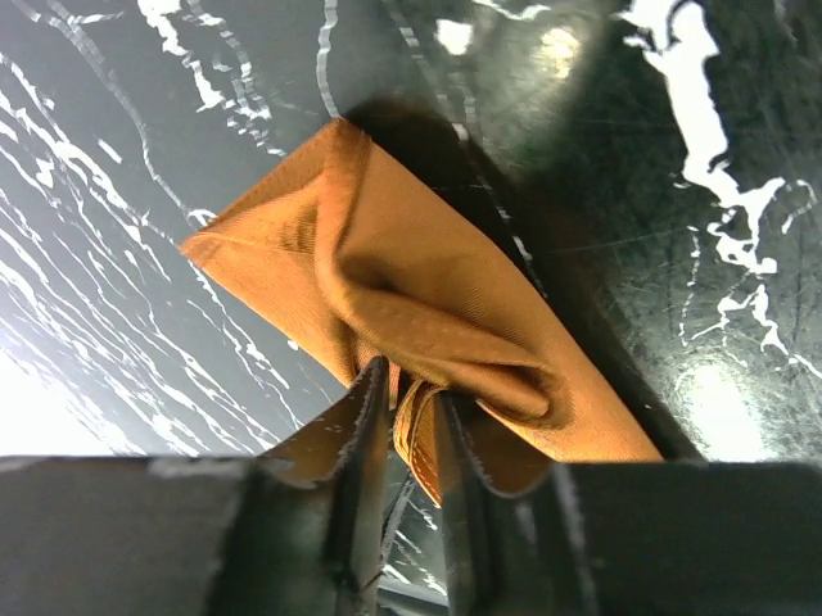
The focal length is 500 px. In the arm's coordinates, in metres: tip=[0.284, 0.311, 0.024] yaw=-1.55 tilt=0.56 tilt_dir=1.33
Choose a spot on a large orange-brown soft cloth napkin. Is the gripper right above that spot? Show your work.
Large orange-brown soft cloth napkin: pixel (341, 247)
Spot straight below the gripper: (410, 378)
Error right in the picture ≈ -0.012 m
Error up in the picture ≈ 0.048 m
Picture right, in the arm's axes = (cos(yaw), sin(yaw)) = (cos(-1.55), sin(-1.55)) = (0.021, -1.000)
Picture up, in the arm's axes = (-sin(yaw), cos(yaw)) = (1.000, 0.021)
Move = error right · picture right + error up · picture up = -0.012 · (0.021, -1.000) + 0.048 · (1.000, 0.021) = (0.048, 0.013) m
Target = tip + move = (0.284, 0.311) + (0.048, 0.013) = (0.332, 0.324) m
Length of the move = √(0.048² + 0.013²) = 0.050 m
Lined up (within 0.02 m)? 0.050 ≥ 0.02, so no
